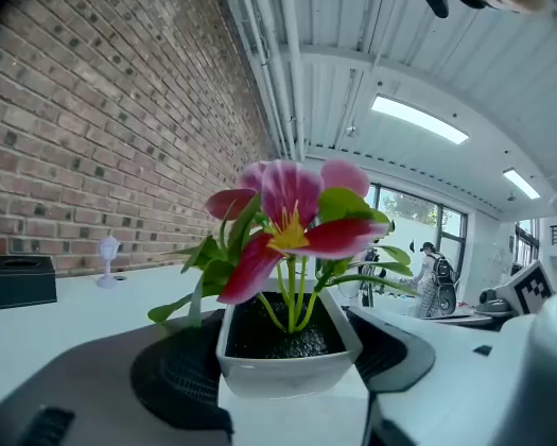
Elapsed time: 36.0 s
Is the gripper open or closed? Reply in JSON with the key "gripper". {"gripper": "open"}
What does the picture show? A pink flower with green leaves in a white pot sits between dark gripper fingers on a white table, in a room with a brick wall and a white ceiling.
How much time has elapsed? The elapsed time is 36.0 s.
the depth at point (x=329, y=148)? Roughly 2.90 m
